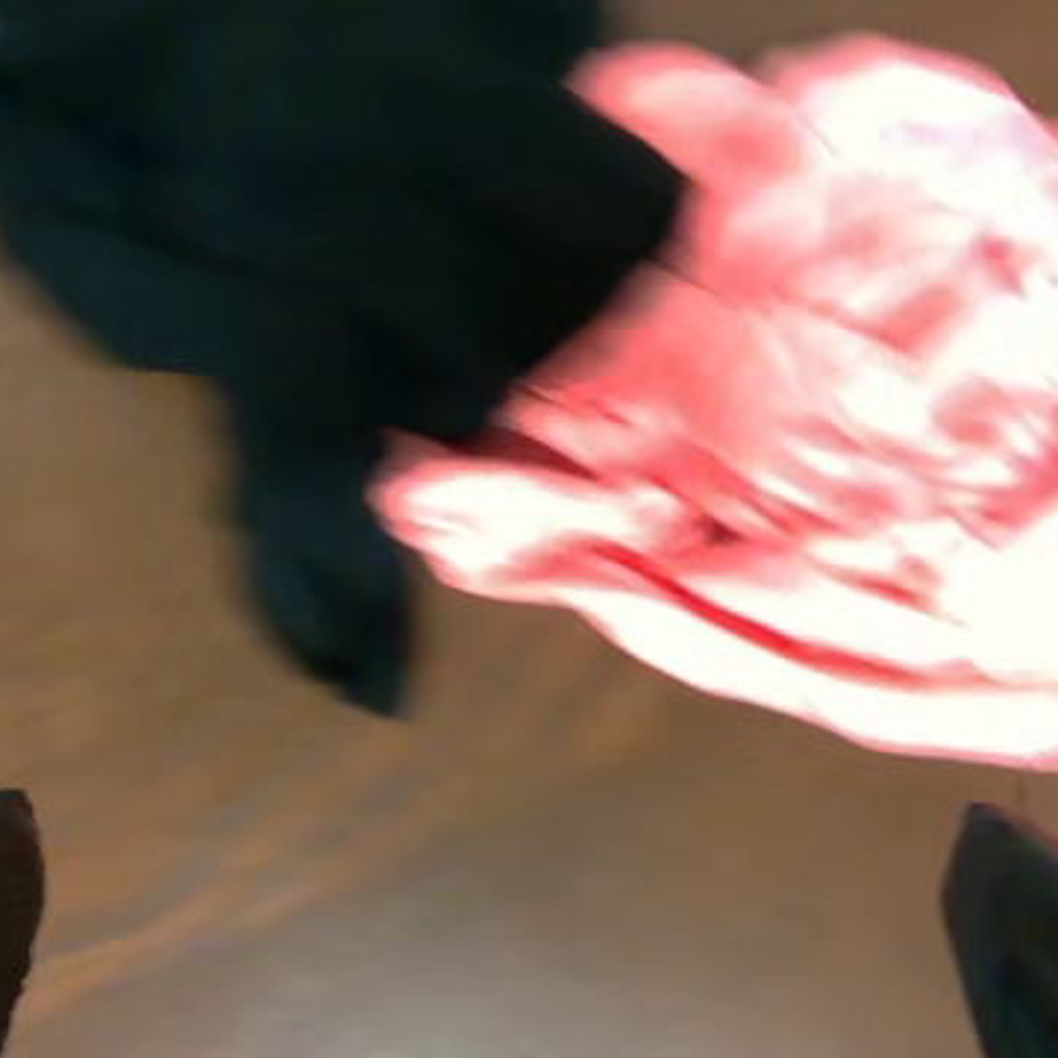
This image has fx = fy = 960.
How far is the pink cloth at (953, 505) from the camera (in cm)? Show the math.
Real span ~ 20.0 cm
Edge pixels: (892, 751), (1048, 124)
Span in pixels = sqrt((1048 - 892)**2 + (751 - 124)**2) = 646 px
Depth = focal length * real span / span in pixels = 960 * 20.0 / 646 = 29.7 cm
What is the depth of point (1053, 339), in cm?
27.5
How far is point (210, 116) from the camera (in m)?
0.284
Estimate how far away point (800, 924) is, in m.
0.272
